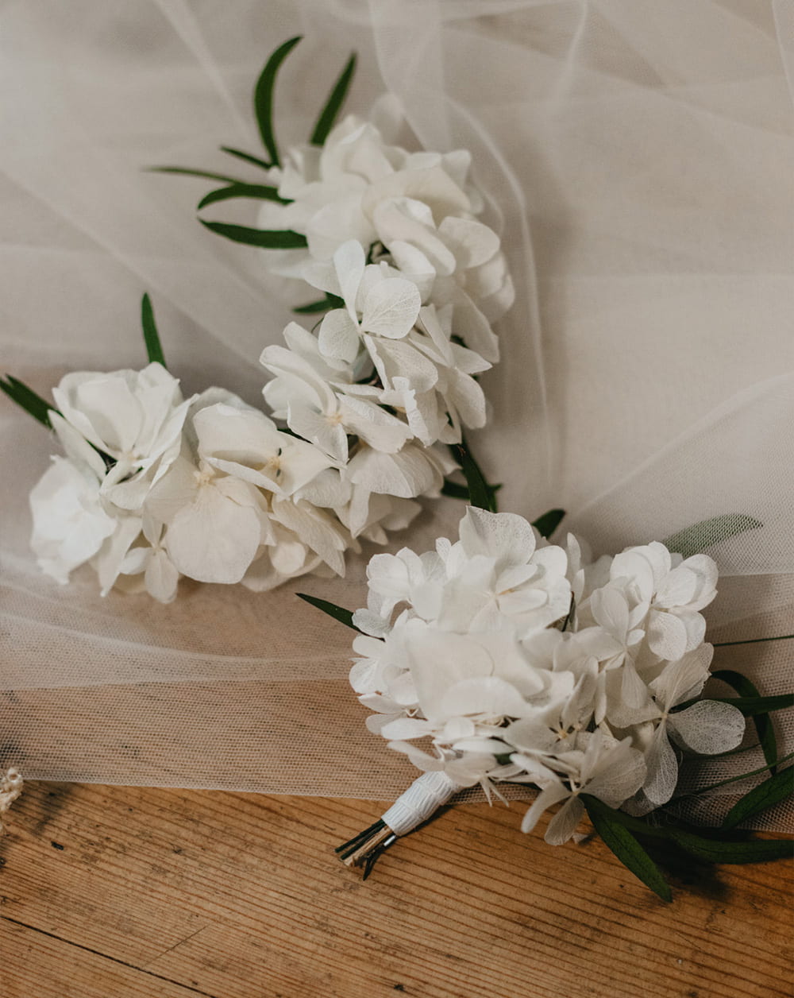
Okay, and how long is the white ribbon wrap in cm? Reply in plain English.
The actual length of the white ribbon wrap is close to 1.9 centimeters.

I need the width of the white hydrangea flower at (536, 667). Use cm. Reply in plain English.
A gripper closing on the white hydrangea flower at (536, 667) needs an opening of about 8.9 centimeters.

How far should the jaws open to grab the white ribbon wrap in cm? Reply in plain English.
In reality, the white ribbon wrap is 0.8 centimeters wide.

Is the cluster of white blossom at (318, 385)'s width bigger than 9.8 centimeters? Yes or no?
no

